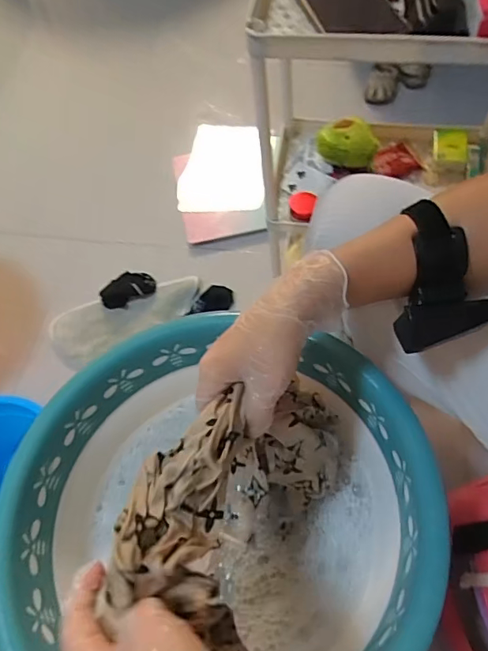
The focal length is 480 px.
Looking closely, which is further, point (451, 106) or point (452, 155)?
point (451, 106)

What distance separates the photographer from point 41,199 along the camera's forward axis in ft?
4.688

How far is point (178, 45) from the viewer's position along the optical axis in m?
1.361

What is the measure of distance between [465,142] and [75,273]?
0.759 metres

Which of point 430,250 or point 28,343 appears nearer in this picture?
point 430,250

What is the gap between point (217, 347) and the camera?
1.152ft

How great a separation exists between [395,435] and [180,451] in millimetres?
200

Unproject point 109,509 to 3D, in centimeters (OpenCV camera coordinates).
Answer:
(-13.9, 19.4, 51.1)

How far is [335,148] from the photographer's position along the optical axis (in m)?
0.680

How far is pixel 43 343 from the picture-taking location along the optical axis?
1035mm

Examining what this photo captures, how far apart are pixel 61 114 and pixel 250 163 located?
1.768ft

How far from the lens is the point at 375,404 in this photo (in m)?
0.436

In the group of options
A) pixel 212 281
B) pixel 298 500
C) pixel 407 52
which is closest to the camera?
pixel 407 52

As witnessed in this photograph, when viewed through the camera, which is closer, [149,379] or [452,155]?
[149,379]

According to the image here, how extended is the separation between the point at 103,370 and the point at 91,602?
229mm

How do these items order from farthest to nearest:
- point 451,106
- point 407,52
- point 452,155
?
point 451,106, point 452,155, point 407,52

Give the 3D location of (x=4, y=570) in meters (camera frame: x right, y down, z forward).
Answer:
(-0.195, 0.201, 0.404)

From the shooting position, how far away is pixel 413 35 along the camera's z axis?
1.376 feet

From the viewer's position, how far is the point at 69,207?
1406mm

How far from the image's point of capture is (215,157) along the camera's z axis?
114.3 cm

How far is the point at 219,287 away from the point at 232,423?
0.640 meters

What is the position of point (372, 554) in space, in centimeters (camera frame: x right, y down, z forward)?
(12.4, 22.0, 44.6)

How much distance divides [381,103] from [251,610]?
1159 mm
